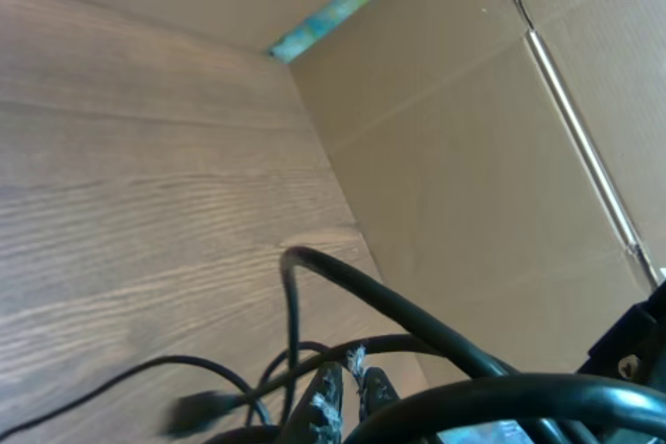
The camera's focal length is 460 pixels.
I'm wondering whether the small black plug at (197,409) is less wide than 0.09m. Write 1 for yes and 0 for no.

1

